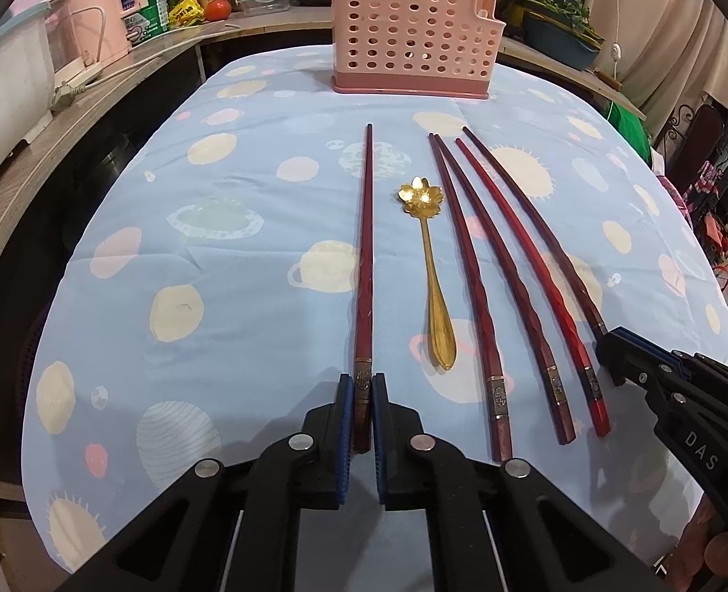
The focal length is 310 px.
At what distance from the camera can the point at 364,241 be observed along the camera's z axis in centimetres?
16.8

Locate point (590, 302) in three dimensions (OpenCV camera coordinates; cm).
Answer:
(14.1, 0.3, 15.4)

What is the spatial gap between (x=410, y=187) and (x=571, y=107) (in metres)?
0.418

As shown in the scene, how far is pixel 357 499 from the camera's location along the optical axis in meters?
0.105

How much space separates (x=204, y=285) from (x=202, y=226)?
4.6cm

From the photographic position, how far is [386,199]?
0.615 feet

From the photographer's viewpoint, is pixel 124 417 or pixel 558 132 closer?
pixel 124 417

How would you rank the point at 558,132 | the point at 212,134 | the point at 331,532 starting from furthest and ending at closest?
the point at 558,132 > the point at 212,134 > the point at 331,532

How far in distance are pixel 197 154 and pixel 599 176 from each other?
38.3 cm

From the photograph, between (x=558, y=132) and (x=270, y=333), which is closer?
(x=270, y=333)

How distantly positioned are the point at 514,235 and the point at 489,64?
0.245 meters

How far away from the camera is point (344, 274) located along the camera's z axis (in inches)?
6.20

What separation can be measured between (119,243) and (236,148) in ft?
0.390

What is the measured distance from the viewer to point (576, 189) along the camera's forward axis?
21.3 centimetres

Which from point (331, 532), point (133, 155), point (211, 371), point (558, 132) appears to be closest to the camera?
point (331, 532)

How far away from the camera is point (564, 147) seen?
24.9 centimetres

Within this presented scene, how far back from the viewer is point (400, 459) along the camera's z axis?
0.232 feet

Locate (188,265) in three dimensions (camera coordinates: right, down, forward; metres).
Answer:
(-0.101, -0.018, 0.156)

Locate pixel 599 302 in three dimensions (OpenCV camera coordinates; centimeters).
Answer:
(15.3, 0.3, 15.7)

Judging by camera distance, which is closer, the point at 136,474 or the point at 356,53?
the point at 136,474

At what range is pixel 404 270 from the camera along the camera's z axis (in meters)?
0.161

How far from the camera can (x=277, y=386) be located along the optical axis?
127 millimetres

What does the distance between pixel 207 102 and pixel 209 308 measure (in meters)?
0.284
